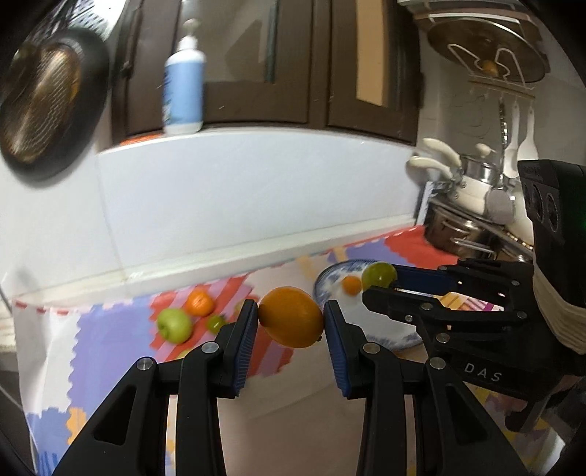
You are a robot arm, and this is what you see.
Am I right that the orange fruit located at <289, 316> is wider than 0.02 metres? (yes/no)
Answer: yes
How do the green fruit located at <174, 323> and the orange fruit located at <289, 316> compare, which is closer to the camera?
Answer: That would be the orange fruit.
please estimate depth for the blue-patterned plate
Measure in m.
Answer: That's 0.277 metres.
